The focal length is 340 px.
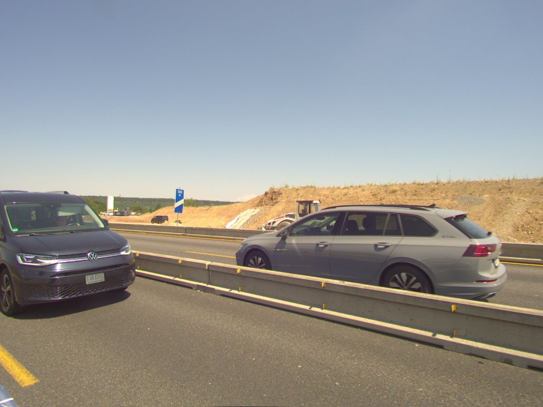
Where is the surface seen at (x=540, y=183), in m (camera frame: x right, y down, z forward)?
(24.88, -1.77, 33.37)

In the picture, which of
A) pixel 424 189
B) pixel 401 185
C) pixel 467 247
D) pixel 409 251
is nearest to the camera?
pixel 467 247

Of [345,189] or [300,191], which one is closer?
[345,189]

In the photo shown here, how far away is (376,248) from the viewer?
5.05m

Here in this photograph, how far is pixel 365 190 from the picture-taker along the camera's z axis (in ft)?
143

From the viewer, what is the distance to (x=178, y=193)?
20632 millimetres

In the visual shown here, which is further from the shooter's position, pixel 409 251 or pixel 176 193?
pixel 176 193

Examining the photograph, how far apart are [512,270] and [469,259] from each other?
43cm

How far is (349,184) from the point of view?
150 ft

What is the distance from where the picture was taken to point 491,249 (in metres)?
4.29

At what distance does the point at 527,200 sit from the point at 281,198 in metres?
27.7

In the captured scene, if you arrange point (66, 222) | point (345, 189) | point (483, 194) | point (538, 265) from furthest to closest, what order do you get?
point (345, 189), point (483, 194), point (66, 222), point (538, 265)

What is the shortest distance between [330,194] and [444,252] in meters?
41.9

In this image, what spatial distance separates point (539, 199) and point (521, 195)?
5.41 feet

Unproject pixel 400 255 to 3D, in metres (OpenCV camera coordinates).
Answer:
(1.79, 0.70, 4.87)

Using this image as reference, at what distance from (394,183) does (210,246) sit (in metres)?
35.4

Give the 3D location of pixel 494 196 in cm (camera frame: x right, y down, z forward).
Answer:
(2118, -61, 3388)

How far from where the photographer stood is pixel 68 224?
6821 mm

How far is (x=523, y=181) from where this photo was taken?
34617mm

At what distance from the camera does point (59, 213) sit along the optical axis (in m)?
7.07

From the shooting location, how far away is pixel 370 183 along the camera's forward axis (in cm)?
4494

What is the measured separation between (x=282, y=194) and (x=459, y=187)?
22.8 meters
